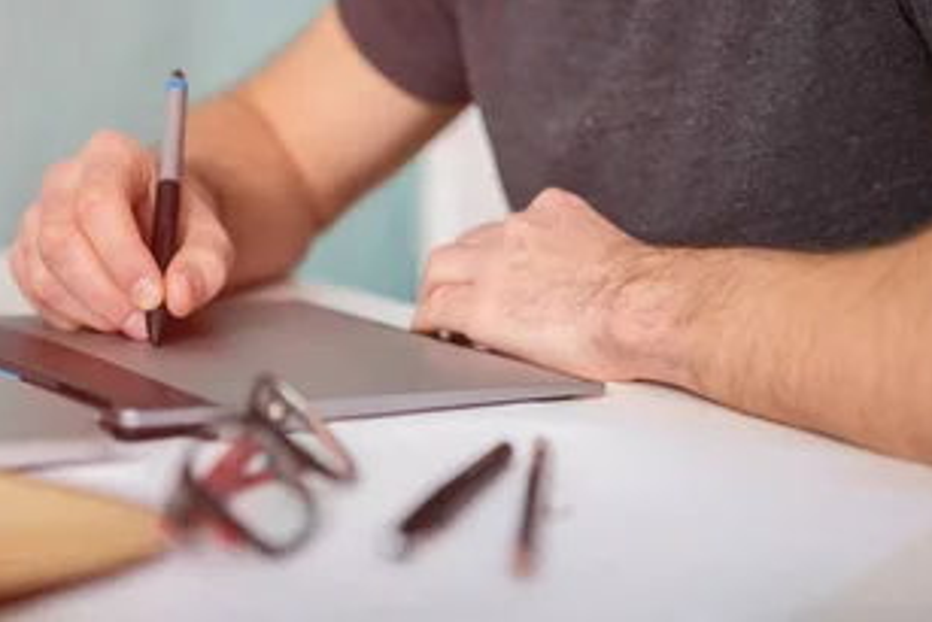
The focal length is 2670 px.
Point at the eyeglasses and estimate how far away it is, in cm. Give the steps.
Pixel: (262, 471)
Edge pixels: (174, 529), (320, 420)
Span in pixels = sqrt((320 - 174)**2 + (529 - 420)**2) = 182 px
Actual span ~ 7.9 cm
Distance from the camera = focal length * actual span / span in pixels = 2670 * 7.9 / 182 = 115.9 cm
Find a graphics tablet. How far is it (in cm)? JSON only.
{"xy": [238, 356], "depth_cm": 140.2}
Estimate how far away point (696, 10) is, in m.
1.645
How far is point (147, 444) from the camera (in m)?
1.231
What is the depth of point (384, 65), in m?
1.986
